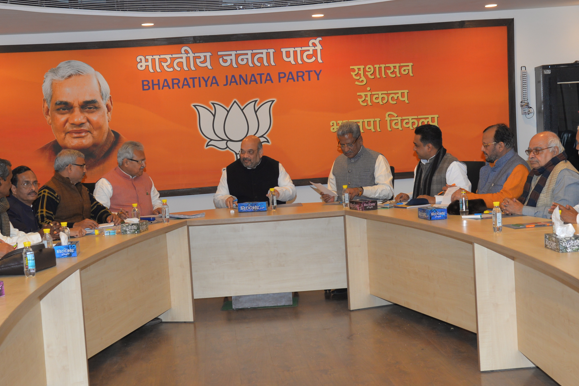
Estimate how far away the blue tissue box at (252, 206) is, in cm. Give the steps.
Edges: (237, 207), (267, 206)
Physical size ≈ 27.4 cm
Size in the image = sqrt((267 - 237)^2 + (207 - 206)^2) = 30 px
Focal length ≈ 750 px
Distance from the camera = focal length * physical size / size in the image = 750 * 27.4 / 30 = 685.0 cm
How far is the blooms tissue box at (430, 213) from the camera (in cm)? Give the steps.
Edges: (417, 213), (447, 213)
Physical size ≈ 21.2 cm
Size in the image = 447 - 417 = 30 px
Distance from the camera = focal length * physical size / size in the image = 750 * 21.2 / 30 = 530.0 cm
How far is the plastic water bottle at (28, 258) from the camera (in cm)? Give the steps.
Edges: (26, 241), (30, 275)
Physical size ≈ 17.8 cm
Size in the image = sqrt((30 - 26)^2 + (275 - 241)^2) = 34 px
Distance from the camera = focal length * physical size / size in the image = 750 * 17.8 / 34 = 392.6 cm
